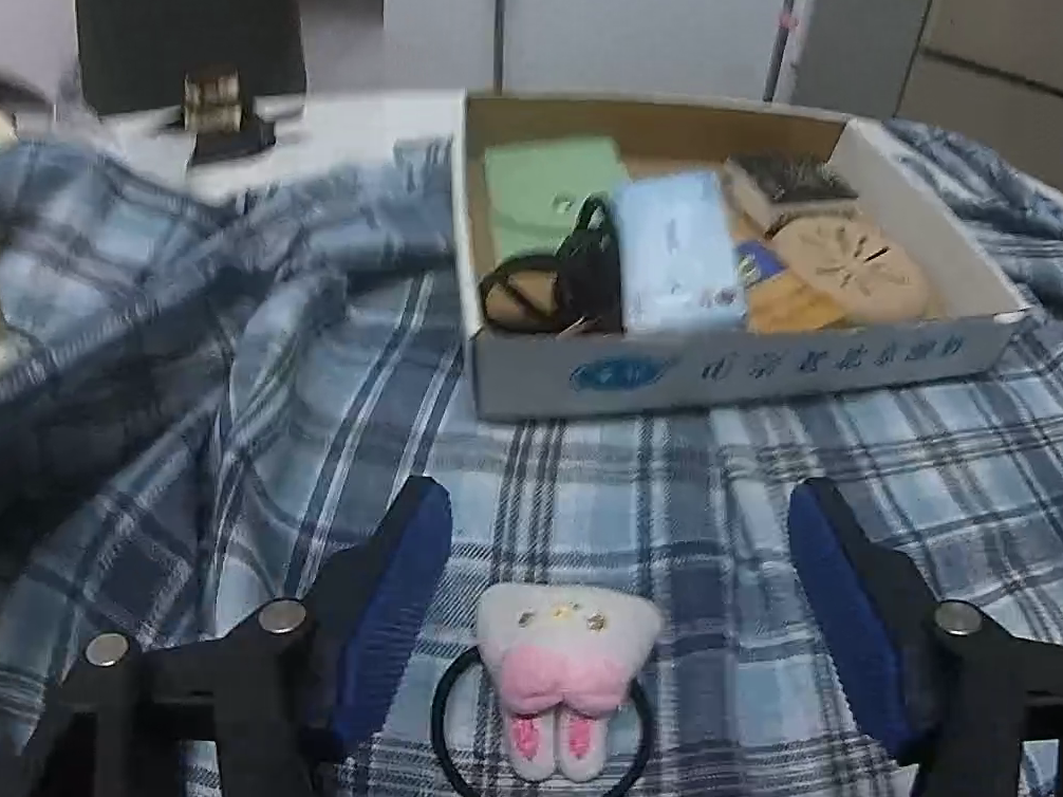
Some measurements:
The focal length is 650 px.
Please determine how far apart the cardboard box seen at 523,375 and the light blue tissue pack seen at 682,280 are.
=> 6.4 cm
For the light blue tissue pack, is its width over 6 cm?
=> No
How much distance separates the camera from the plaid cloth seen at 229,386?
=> 17.8 cm
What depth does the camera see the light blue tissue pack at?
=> 22.5 cm
